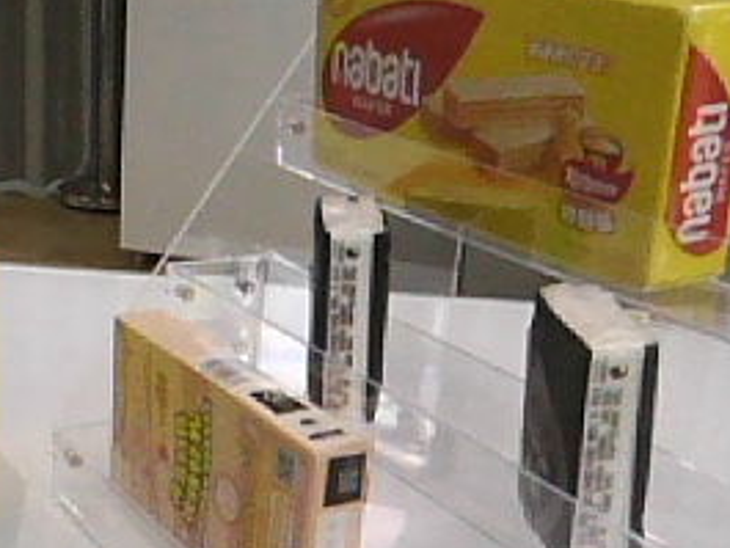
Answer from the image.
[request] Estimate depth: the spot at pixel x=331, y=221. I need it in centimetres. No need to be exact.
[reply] 50 centimetres.
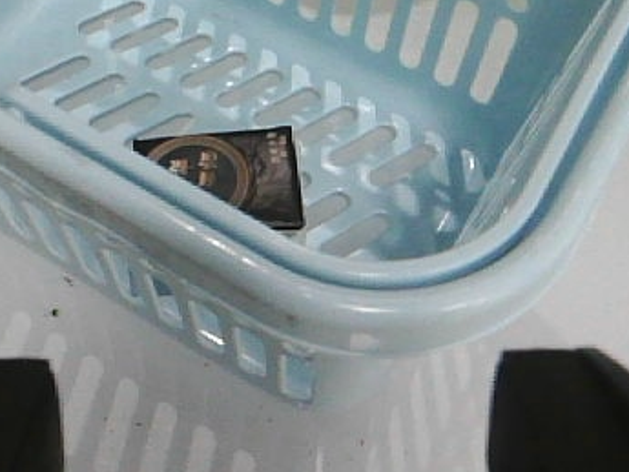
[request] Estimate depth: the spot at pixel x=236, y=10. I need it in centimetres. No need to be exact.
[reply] 47 centimetres.
